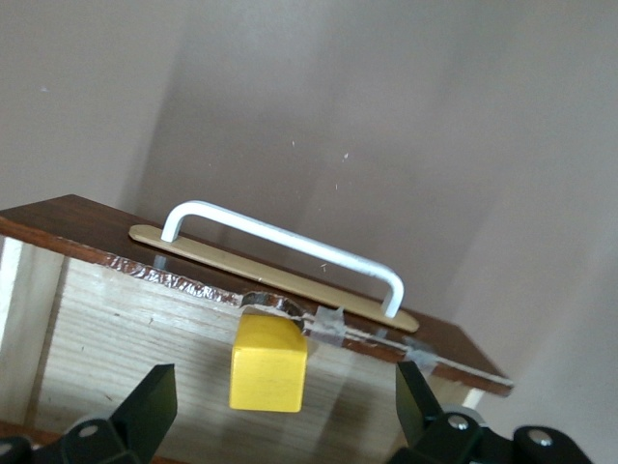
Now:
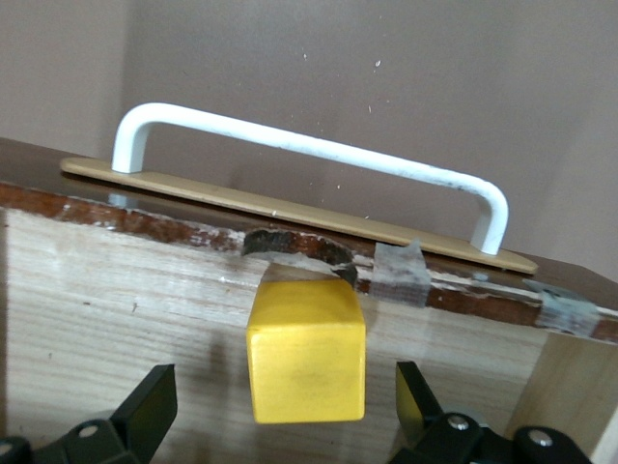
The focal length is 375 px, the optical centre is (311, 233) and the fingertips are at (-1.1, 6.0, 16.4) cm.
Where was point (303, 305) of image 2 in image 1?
[270, 335]
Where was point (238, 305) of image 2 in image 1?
[224, 328]
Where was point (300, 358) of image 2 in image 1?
[264, 369]
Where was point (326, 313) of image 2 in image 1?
[284, 343]
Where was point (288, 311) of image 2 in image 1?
[260, 338]
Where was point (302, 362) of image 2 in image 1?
[265, 372]
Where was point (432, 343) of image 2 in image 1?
[353, 367]
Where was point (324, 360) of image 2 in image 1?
[279, 372]
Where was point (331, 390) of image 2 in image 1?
[281, 391]
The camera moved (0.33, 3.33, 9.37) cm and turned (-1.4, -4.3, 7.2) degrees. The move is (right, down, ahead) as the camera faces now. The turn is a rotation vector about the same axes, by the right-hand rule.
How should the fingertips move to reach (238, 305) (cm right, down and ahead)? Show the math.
Match in image 1: (224, 328)
Lens distortion: small
Corrected for the turn = (224, 328) rotated by (1.4, 4.3, -7.2) degrees = (265, 325)
Disparity in x = 265 - 238 = 27 px
Pixels from centre = 265 - 311 = -46 px
Depth = (focal length * move right - pixels from centre * move ahead) / disparity = (375 * 0.33 - (-46) * 9.37) / 27 = (123.75 - (-431.02)) / 27 = 554.77 / 27 = 20.5 cm
Right of the camera = (x - centre x) * depth / focal length = (238 - 311) * 20.5 / 375 = -4.0 cm
Down from the camera = (y - centre y) * depth / focal length = (305 - 233) * 20.5 / 375 = 3.9 cm
From the fingertips = (right, down, depth) - fingertips = (-4.0, 3.9, 20.5) - (-1.1, 6.0, 16.4) = (-2.9, -2.1, 4.1) cm
Between the fingers? no
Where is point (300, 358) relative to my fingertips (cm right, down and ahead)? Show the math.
Match in image 1: (264, 369)
Lens distortion: small
Corrected for the turn = (264, 369) rotated by (1.4, 4.3, -7.2) degrees = (309, 361)
Disparity in x = 309 - 300 = 9 px, too small to triangulate
Depth ≈ 14.6 cm
Right of the camera = (x - centre x) * depth / focal length = (300 - 311) * 14.6 / 375 = -0.4 cm
Down from the camera = (y - centre y) * depth / focal length = (358 - 233) * 14.6 / 375 = 4.9 cm
From the fingertips = (right, down, depth) - fingertips = (-0.4, 4.9, 14.6) - (-1.1, 6.0, 16.4) = (0.7, -1.1, -1.8) cm
Between the fingers? maybe
